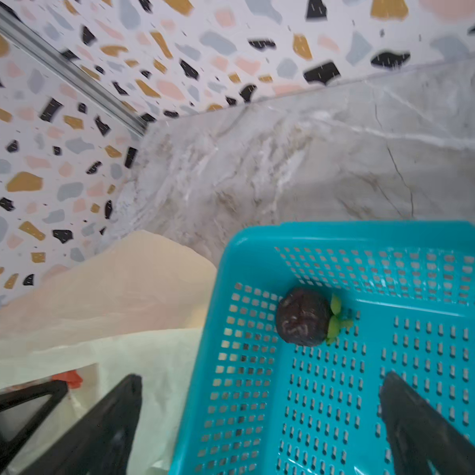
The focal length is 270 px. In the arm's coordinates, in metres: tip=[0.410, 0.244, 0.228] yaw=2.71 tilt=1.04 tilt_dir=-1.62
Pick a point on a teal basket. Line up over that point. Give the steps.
Teal basket: at (380, 232)
Where the gripper would land: (376, 378)
Offset right in the picture ≈ 0.040 m
Offset up in the picture ≈ 0.090 m
Picture right, in the arm's axes = (cos(yaw), sin(yaw)) = (cos(2.71), sin(2.71)) = (-0.908, 0.418)
Picture up, in the arm's axes = (-sin(yaw), cos(yaw)) = (-0.418, -0.908)
Move = offset right × picture right + offset up × picture up = 0.040 × (-0.908, 0.418) + 0.090 × (-0.418, -0.908) = (-0.074, -0.065) m
Goal = tip + move = (0.410, 0.244) + (-0.074, -0.065) = (0.336, 0.179) m
Length of the move = √((-0.074)² + (-0.065)²) = 0.098 m
Lined up before the move (within 0.02 m)? 0.098 ≥ 0.02, so no
